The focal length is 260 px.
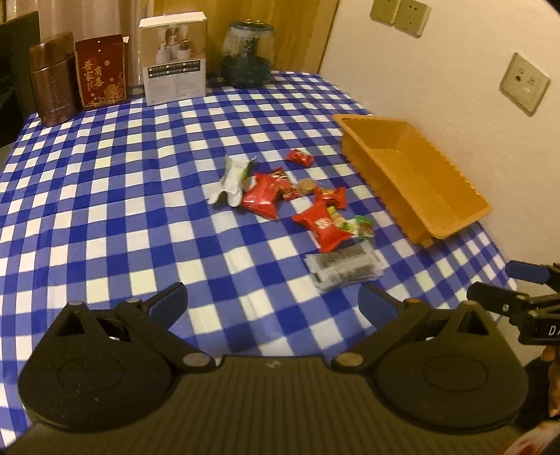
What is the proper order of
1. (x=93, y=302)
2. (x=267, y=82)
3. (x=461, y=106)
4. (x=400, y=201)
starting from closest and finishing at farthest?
(x=93, y=302), (x=400, y=201), (x=461, y=106), (x=267, y=82)

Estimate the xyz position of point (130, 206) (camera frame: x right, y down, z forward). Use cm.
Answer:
(-18.6, -2.0, 30.7)

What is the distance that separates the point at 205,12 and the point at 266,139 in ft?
1.260

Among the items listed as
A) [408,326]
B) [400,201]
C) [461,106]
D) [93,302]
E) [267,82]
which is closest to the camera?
[408,326]

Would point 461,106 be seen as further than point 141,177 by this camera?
Yes

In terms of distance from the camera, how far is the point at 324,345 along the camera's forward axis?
9.29 inches

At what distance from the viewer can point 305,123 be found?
50.3cm

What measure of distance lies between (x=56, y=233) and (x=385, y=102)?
0.707 metres

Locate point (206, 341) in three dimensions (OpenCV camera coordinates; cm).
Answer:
(-6.2, 11.4, 22.3)

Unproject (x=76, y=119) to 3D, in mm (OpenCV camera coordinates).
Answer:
(-419, -218, 410)

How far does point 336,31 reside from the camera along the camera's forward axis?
1.997ft

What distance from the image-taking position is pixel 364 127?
0.444m

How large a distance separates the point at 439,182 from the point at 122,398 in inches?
21.26

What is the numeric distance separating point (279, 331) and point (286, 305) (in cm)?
3.1

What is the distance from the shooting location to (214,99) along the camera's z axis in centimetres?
51.3

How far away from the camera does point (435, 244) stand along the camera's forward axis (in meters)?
0.349

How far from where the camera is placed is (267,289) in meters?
0.267

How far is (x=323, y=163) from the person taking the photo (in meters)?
0.425

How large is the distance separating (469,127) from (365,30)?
0.375 metres

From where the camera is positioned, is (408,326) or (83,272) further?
(83,272)

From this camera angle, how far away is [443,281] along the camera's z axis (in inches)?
12.01

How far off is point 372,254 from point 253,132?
29.7 cm

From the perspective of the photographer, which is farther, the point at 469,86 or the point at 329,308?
the point at 469,86
